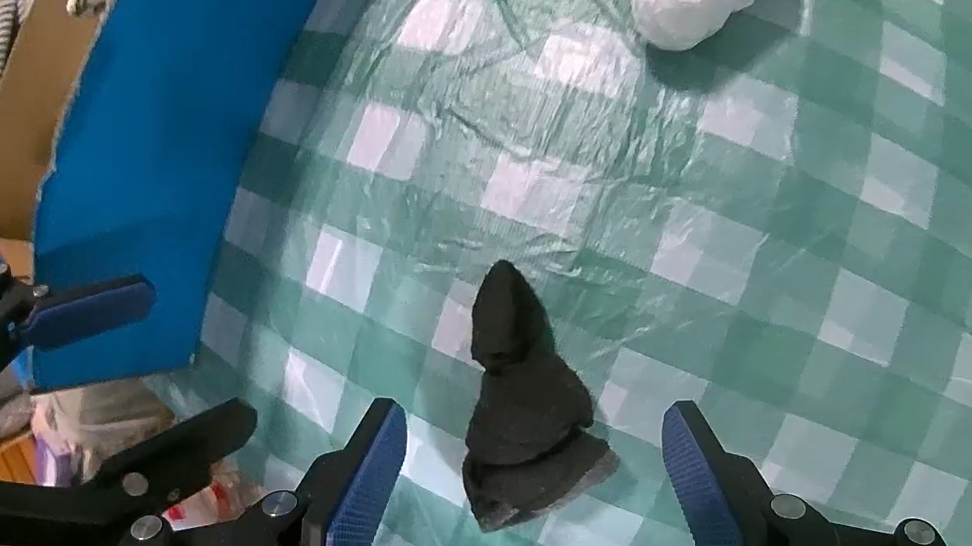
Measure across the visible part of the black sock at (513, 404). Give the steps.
Real size ≈ 7.4 cm
Edges: (475, 297), (550, 506)
Size in pixels = √((550 - 475)² + (506 - 297)²) = 222 px
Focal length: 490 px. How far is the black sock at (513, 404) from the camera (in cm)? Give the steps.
Distance from the camera = focal length × real size / size in pixels = 490 × 7.4 / 222 = 16.3 cm
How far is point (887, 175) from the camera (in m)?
0.153
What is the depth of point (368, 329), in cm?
20.1
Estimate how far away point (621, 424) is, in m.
0.177
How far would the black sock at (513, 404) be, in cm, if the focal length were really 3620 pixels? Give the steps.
Distance from the camera = focal length × real size / size in pixels = 3620 × 7.4 / 222 = 120.7 cm
